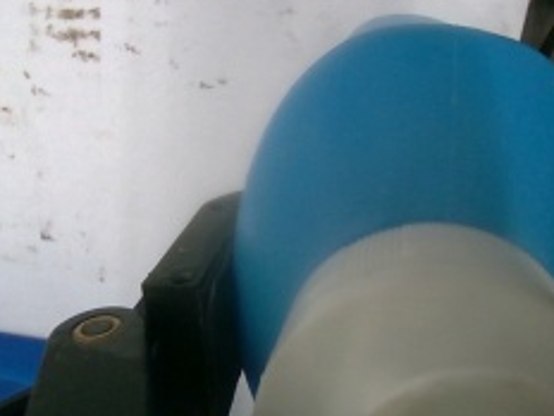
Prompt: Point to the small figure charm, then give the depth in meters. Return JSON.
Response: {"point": null, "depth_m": null}

Prompt: Pixel column 497, row 194 — depth in meters? Return JSON.
Response: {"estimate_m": 0.074}

Prompt: Could you tell me how far apart pixel column 122, row 333 and pixel column 457, row 41 really are in meters? Return JSON.
Response: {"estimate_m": 0.070}

